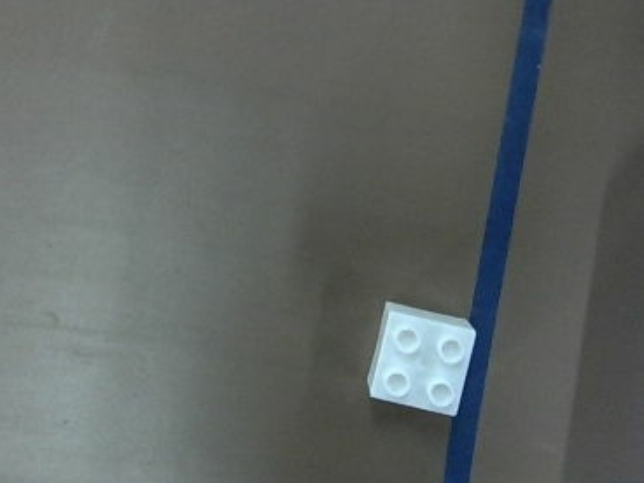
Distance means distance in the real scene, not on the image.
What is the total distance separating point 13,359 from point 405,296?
0.499ft

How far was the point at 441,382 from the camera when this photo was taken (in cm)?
29.0

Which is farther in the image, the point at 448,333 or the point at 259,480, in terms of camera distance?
the point at 259,480

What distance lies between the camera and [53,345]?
31.1 cm

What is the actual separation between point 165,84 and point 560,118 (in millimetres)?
149

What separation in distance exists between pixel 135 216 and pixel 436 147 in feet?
0.383

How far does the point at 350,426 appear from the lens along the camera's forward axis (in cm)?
31.7

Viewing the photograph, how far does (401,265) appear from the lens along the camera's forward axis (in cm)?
31.0

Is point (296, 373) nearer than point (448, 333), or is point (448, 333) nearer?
point (448, 333)

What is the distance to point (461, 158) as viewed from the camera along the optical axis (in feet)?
1.004

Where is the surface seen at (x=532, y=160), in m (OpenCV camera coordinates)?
(0.079, -0.031, 0.306)

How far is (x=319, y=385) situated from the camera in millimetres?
315

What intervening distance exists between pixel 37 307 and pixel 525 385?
0.621 ft

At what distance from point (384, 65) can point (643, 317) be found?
0.137 m

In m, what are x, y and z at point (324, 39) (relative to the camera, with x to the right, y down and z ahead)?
(0.001, -0.076, 0.301)

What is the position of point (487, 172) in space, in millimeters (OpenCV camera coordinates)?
(62, -26, 307)

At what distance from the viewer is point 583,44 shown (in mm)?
302

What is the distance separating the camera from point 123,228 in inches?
12.08

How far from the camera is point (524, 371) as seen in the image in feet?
1.033

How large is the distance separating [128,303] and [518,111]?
6.48 inches
